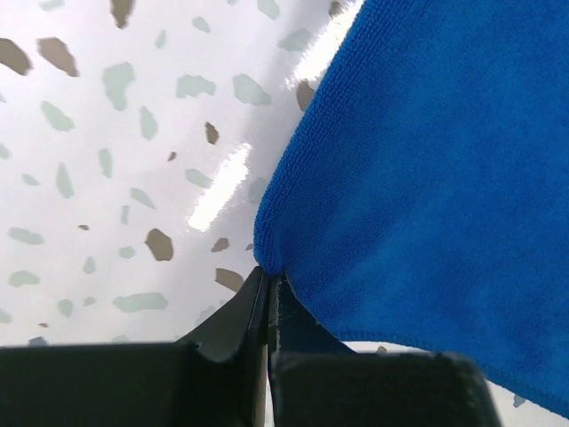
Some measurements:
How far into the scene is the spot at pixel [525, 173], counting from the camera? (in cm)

16.2 cm, roughly.

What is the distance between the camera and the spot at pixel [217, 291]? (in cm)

Somewhere near 19.3 cm.

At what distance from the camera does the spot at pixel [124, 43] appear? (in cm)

Approximately 15.7 cm.

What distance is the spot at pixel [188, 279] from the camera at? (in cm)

It's 19.2 cm away.

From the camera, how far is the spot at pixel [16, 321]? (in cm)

20.6 cm, roughly.

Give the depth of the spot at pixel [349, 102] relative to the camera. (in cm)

Roughly 14.2 cm.

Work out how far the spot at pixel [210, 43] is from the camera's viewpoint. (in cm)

Around 15.5 cm.

